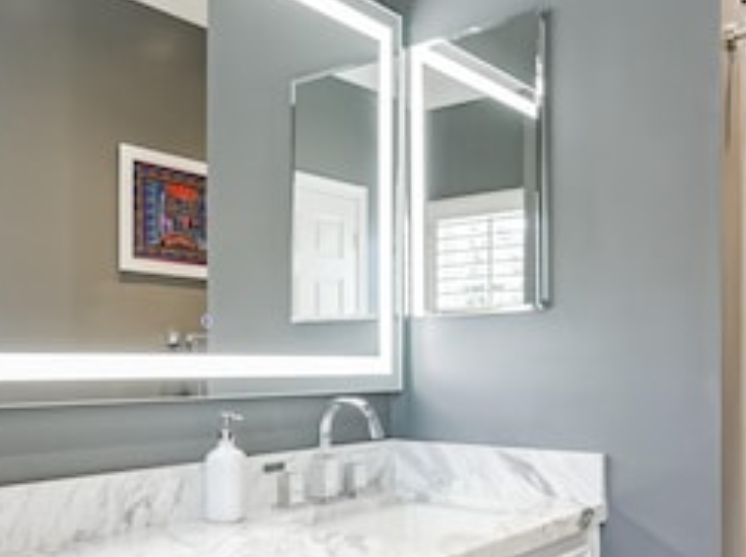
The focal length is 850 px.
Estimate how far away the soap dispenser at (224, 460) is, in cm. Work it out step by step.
Endpoints: (225, 412), (224, 523)
Real span ≈ 20.7 cm
Span in the image = √((225 − 224)² + (523 − 412)²) = 111 px
Distance = focal length × real span ÷ span in the image = 850 × 20.7 ÷ 111 = 158.5 cm
